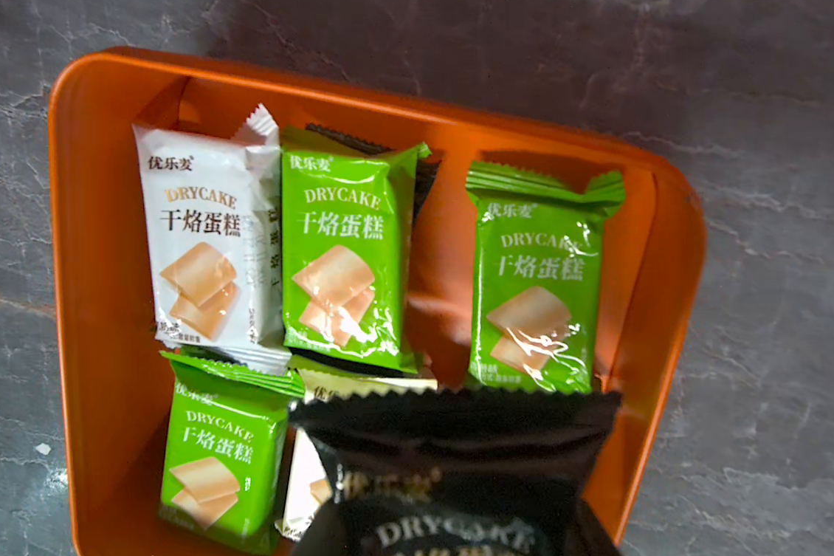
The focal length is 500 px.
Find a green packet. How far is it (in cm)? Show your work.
Position in the image: (347, 193)
Edges: (342, 358), (355, 149)
Size in the image = √((355 − 342)² + (358 − 149)²) = 209 px
True size ≈ 6.8 cm
Depth = focal length × true size / size in the image = 500 × 6.8 / 209 = 16.3 cm
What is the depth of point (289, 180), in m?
0.170
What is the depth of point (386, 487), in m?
0.089
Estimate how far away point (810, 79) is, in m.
0.161
